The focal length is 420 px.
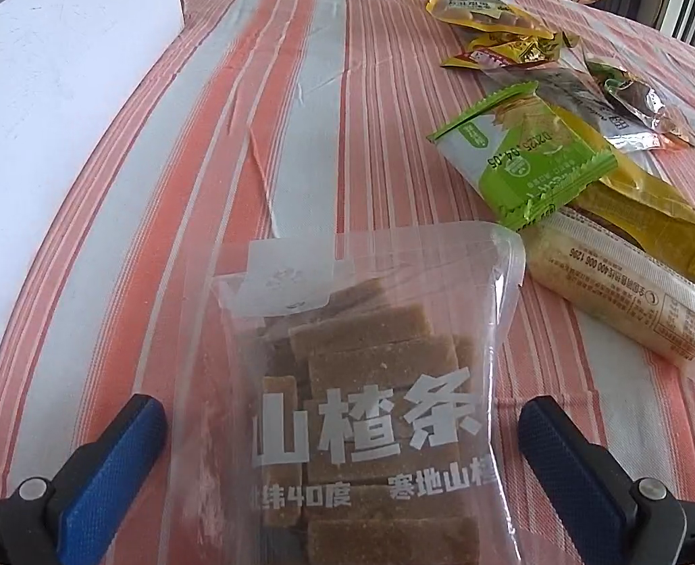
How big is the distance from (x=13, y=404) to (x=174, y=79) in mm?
209

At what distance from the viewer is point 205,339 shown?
12.4 centimetres

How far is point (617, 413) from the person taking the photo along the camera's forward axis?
0.357 ft

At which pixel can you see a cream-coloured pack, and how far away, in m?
[632, 302], 0.117 m

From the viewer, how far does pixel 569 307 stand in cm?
13.2

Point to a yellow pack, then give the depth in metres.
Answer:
[679, 234], 0.132 metres

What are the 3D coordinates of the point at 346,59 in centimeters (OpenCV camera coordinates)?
(0.0, -13.9, 23.6)

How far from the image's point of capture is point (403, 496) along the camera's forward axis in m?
0.08

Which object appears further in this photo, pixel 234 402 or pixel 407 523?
pixel 234 402

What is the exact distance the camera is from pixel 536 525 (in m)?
0.09

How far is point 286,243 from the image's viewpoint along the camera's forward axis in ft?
0.48

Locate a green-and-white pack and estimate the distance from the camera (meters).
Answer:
[524, 153], 0.137 meters

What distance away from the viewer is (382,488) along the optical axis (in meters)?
0.08

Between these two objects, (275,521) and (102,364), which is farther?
(102,364)

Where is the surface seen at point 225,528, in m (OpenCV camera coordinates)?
(-0.031, 0.064, 0.091)

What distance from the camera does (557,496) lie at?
0.262ft

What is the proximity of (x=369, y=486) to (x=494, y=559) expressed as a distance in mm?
45

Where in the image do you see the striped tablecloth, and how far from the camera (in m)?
[321,99], 0.205 m

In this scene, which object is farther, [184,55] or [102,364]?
[184,55]

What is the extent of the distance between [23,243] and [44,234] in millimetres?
16

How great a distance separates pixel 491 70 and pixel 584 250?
0.15 m
